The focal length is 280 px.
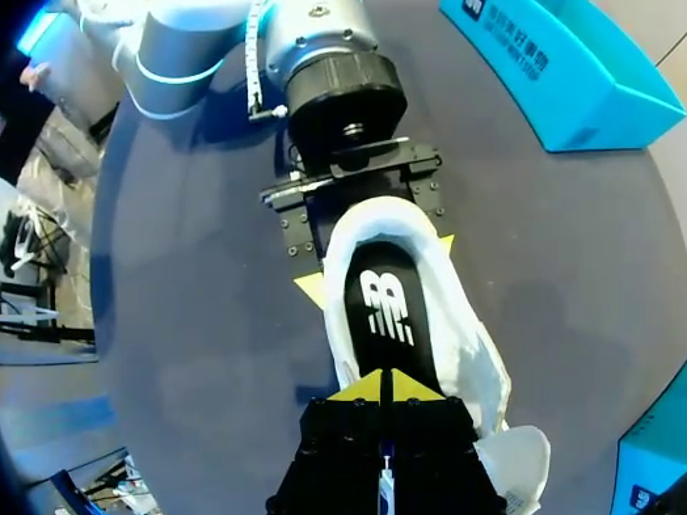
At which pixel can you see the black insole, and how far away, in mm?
[390, 308], 193 mm

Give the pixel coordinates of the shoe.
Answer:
[476, 367]

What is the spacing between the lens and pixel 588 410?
0.182 metres

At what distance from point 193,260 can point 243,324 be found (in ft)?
0.291

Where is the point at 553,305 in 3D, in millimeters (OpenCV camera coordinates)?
(210, 48, 216)

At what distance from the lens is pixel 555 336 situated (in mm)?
209

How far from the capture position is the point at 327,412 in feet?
0.240

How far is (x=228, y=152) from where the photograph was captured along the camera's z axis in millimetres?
284

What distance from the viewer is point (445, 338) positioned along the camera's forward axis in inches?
6.75

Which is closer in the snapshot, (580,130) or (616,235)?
(580,130)

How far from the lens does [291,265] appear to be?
18.8cm

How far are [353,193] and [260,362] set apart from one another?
0.588 ft

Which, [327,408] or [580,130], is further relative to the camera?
[580,130]

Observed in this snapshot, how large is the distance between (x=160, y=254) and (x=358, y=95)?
27.2cm

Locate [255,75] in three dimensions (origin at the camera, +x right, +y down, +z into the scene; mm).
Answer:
(-79, -148, 183)

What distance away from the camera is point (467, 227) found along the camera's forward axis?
24.1 centimetres

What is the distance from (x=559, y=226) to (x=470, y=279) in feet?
0.432

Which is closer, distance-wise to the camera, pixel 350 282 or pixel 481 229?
pixel 350 282

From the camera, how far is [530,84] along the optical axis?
0.231m
